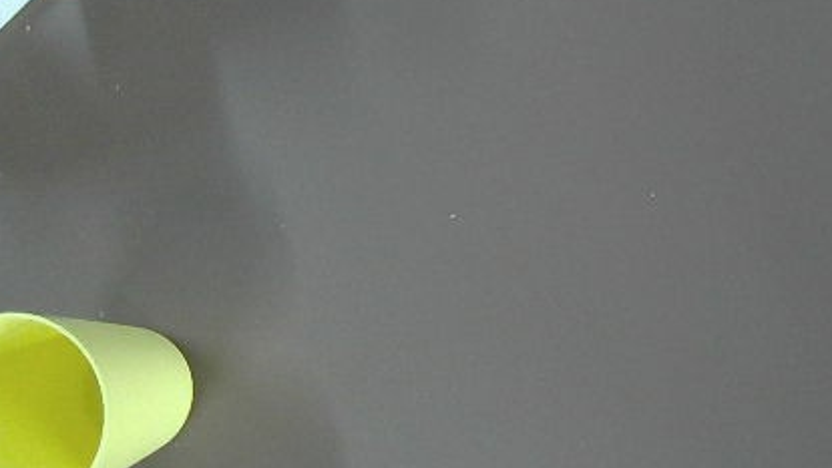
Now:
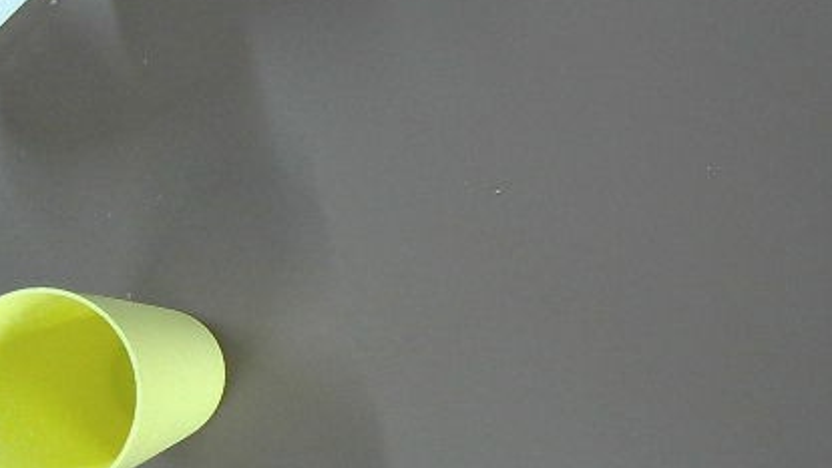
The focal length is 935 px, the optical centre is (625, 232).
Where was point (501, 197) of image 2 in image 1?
[458, 222]
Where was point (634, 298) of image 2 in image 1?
[584, 319]
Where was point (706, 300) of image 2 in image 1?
[652, 321]
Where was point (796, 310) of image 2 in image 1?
[738, 331]
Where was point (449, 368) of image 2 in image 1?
[407, 385]
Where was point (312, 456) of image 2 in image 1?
out of view
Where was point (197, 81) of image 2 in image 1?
[166, 108]
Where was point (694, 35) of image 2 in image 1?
[643, 67]
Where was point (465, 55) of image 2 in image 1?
[423, 85]
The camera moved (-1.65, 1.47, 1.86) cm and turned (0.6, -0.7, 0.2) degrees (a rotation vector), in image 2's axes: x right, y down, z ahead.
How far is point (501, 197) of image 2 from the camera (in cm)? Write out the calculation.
Match in image 1: (458, 222)
Lens distortion: small
With the camera's turn undone = (458, 222) rotated by (-0.6, 0.7, -0.2) degrees = (470, 232)
Parallax in y = 232 − 197 = 35 px
Pixels from centre = 232 − 232 = 0 px
Depth = (focal length × move down − pixels from centre × move ahead) / parallax = (935 × 1.47 − 0 × 1.86) / 35 = (1374.45 − 0) / 35 = 1374.45 / 35 = 39.3 cm
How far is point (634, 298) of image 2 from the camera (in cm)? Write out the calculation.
Match in image 1: (584, 319)
Lens distortion: small
With the camera's turn undone = (584, 319) rotated by (-0.6, 0.7, -0.2) degrees = (596, 329)
Parallax in x = 596 − 634 = -38 px
Pixels from centre = 596 − 625 = -29 px
Depth = (focal length × move right − pixels from centre × move ahead) / parallax = (935 × (-1.65) − (-29) × 1.86) / (-38) = (-1542.75 − (-53.94)) / (-38) = -1488.81 / (-38) = 39.2 cm
